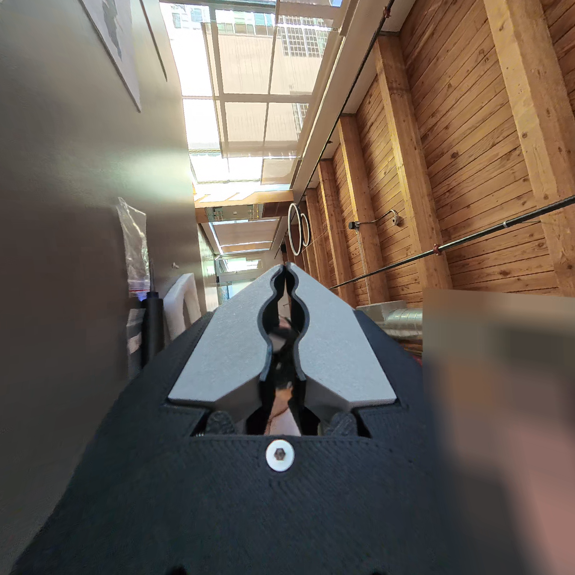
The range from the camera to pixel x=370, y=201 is 4072 millimetres.
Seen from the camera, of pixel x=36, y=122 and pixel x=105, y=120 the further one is pixel x=105, y=120.
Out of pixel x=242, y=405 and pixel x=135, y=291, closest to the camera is pixel x=242, y=405.
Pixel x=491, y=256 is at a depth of 2259 millimetres.
